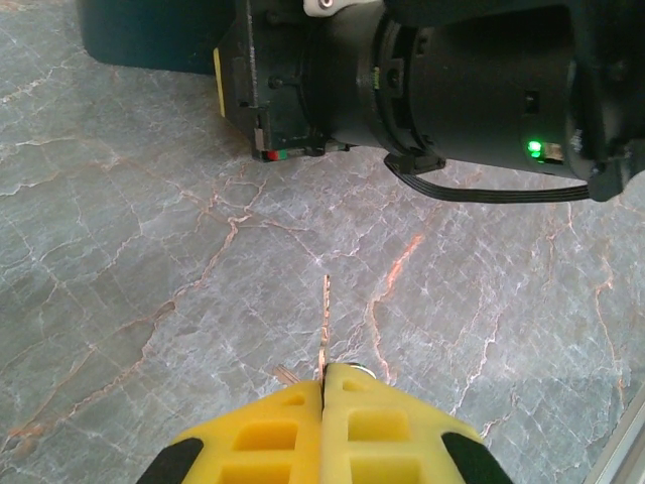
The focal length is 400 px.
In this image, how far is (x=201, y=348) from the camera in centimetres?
18.2

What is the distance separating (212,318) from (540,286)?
0.266m

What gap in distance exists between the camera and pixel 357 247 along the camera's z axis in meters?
0.249

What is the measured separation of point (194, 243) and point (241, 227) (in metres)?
0.028

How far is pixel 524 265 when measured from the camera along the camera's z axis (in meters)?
0.321

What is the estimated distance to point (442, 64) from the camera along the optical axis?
0.378 ft

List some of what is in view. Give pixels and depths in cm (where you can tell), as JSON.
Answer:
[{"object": "key", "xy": [326, 321]}, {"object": "grey marbled table", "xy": [121, 252], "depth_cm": 18.3}]

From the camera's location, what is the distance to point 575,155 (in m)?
0.103

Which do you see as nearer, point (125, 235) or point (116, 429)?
point (116, 429)

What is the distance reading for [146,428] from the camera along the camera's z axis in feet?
0.527

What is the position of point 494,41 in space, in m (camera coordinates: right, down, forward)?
(0.046, -0.053, 0.103)

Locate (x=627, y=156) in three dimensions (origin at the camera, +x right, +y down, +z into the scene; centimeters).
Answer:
(8.8, -2.5, 11.2)

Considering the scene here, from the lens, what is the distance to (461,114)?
11.5 cm

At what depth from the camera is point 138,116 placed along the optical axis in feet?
0.704

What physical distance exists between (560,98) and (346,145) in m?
0.102

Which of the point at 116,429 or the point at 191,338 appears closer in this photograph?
the point at 116,429

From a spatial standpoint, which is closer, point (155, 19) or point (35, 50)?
point (35, 50)

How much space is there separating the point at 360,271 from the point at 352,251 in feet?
0.044
